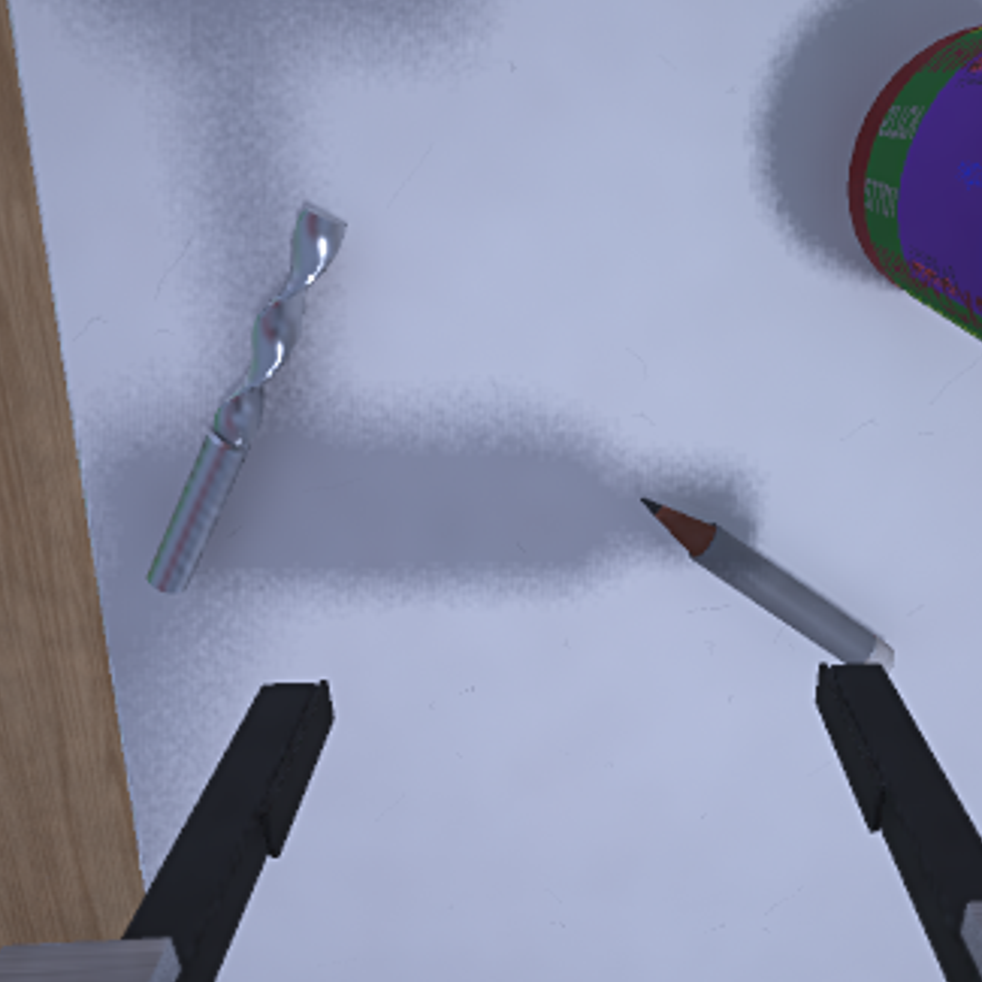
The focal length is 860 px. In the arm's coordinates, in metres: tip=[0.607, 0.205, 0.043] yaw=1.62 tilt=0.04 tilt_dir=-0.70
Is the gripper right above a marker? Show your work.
Marker: at (775, 590)
Going straight down, the gripper lands at: (582, 539)
Gap right in the picture ≈ 0.056 m
Gap up in the picture ≈ -0.011 m
Picture right, in the arm's axes = (cos(yaw), sin(yaw)) = (cos(1.62), sin(1.62)) = (-0.049, 0.999)
Picture up, in the arm's axes = (-sin(yaw), cos(yaw)) = (-0.999, -0.049)
Move = gap right * picture right + gap up * picture up = 0.056 * (-0.049, 0.999) + (-0.011) * (-0.999, -0.049) = (0.008, 0.056) m
New position = tip + move = (0.607, 0.205) + (0.008, 0.056) = (0.615, 0.261) m
Distance to move = sqrt(0.008^2 + 0.056^2) = 0.057 m
Lined up (within 0.02 m)? 0.057 >= 0.02, so no
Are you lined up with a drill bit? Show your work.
Drill bit: at (246, 406)
Going straight down, the gripper lands at: (582, 539)
Gap right in the picture ≈ -0.086 m
Gap up in the picture ≈ 0.044 m
Picture right, in the arm's axes = (cos(yaw), sin(yaw)) = (cos(1.62), sin(1.62)) = (-0.049, 0.999)
Picture up, in the arm's axes = (-sin(yaw), cos(yaw)) = (-0.999, -0.049)
Move = gap right * picture right + gap up * picture up = -0.086 * (-0.049, 0.999) + 0.044 * (-0.999, -0.049) = (-0.040, -0.088) m
New position = tip + move = (0.607, 0.205) + (-0.040, -0.088) = (0.567, 0.117) m
Distance to move = sqrt((-0.040)^2 + (-0.088)^2) = 0.097 m
Lined up (within 0.02 m)? 0.097 >= 0.02, so no
